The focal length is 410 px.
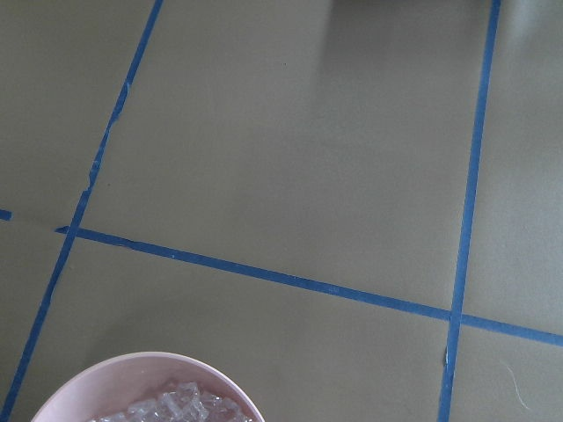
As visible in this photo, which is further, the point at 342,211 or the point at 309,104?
the point at 309,104

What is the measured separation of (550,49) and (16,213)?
62.6 centimetres

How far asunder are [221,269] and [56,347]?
17.8 centimetres

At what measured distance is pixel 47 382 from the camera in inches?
15.48

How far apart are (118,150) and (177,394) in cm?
26.3

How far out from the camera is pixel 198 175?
17.40 inches

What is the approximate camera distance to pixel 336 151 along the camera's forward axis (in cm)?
44.4

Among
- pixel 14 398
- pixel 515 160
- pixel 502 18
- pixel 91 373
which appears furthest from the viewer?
pixel 502 18

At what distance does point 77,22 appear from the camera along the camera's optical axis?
497 millimetres

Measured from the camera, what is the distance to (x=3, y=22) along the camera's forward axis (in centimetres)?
50.1

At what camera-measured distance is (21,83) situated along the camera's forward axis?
47.7 centimetres

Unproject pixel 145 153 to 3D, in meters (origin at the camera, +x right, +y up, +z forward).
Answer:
(-0.152, 0.062, 0.450)

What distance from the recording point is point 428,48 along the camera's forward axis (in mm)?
472

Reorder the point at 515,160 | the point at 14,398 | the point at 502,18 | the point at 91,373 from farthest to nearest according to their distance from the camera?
the point at 502,18 > the point at 515,160 > the point at 14,398 > the point at 91,373

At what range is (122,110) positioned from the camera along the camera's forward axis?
0.464 metres

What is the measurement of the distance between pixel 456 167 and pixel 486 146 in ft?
0.140

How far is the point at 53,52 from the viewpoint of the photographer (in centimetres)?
48.7

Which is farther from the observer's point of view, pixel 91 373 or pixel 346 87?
pixel 346 87

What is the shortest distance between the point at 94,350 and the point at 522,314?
421mm

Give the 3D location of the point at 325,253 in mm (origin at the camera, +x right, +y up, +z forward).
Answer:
(43, -45, 416)

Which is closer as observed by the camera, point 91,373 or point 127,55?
point 91,373

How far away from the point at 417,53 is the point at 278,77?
164 millimetres

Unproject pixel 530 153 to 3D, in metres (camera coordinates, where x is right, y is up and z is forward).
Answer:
(0.266, 0.060, 0.436)
